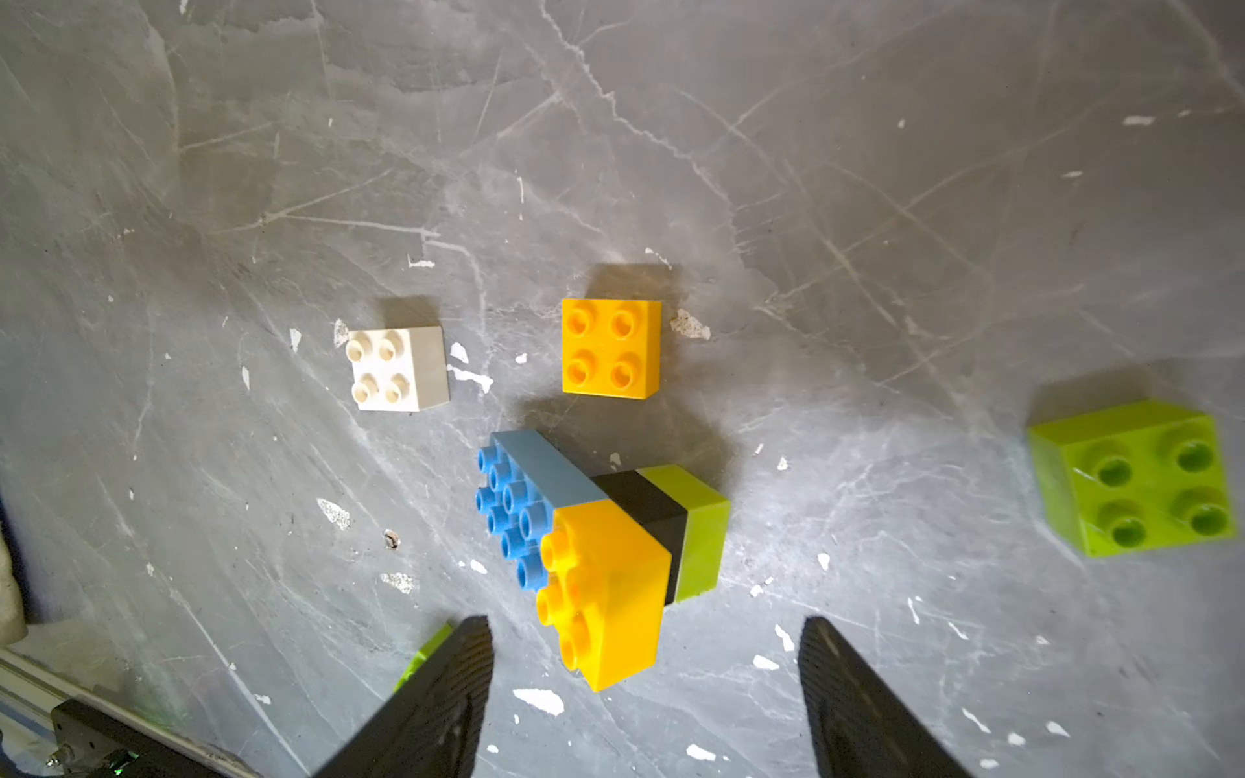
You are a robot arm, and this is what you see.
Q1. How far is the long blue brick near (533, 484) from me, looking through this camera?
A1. 13.8 centimetres

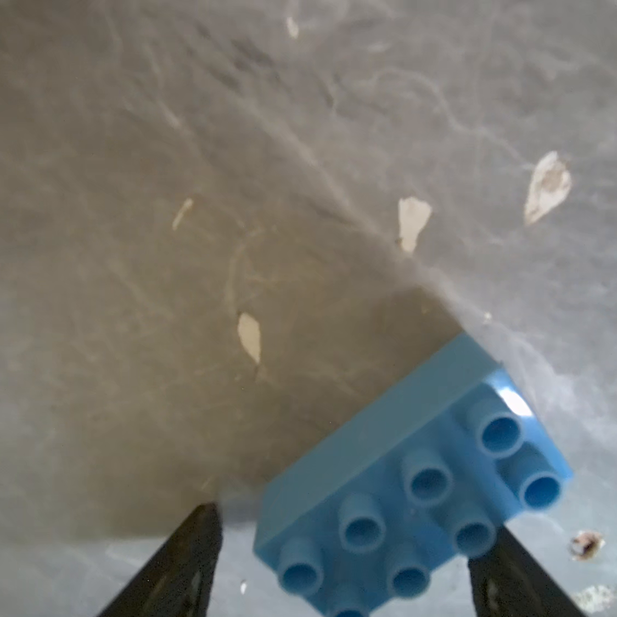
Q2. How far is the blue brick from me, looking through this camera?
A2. 7.5 centimetres

